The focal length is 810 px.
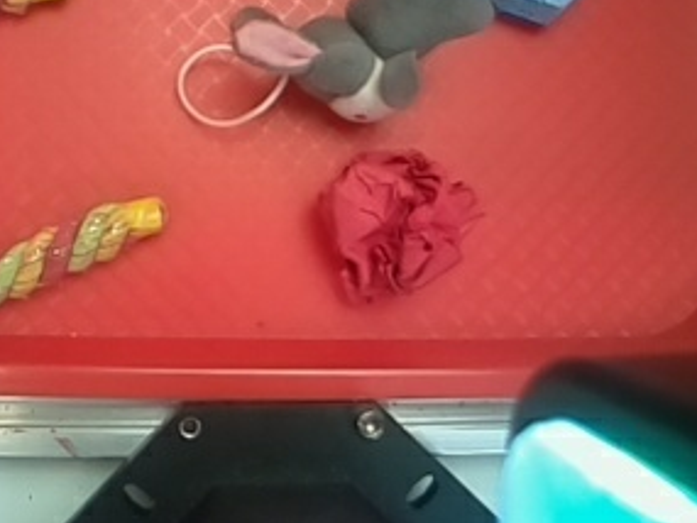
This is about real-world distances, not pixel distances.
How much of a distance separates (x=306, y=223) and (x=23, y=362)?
0.11 metres

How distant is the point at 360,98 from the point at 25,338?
0.461 feet

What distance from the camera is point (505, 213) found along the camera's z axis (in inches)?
11.90

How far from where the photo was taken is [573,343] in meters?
0.31

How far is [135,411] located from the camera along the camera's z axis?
0.928 ft

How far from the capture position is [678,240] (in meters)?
0.32

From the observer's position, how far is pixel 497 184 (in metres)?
0.30

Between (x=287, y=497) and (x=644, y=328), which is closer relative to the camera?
(x=287, y=497)

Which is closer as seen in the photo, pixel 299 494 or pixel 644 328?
pixel 299 494

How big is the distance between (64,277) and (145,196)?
0.131ft

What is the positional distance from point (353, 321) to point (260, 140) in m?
0.07

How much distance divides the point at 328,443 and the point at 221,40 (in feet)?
0.47

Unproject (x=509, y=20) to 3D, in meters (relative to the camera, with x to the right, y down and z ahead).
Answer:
(0.060, -0.088, 0.300)

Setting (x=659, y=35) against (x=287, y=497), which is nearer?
(x=287, y=497)

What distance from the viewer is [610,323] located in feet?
1.02

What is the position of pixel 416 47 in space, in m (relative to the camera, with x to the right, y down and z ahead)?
(0.023, -0.067, 0.257)

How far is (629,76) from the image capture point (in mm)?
309

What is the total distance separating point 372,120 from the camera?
0.27 metres

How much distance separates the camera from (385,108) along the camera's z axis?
26.3 cm

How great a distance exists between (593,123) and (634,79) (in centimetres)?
2.4

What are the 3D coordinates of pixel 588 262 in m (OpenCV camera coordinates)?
(0.086, 0.000, 0.308)
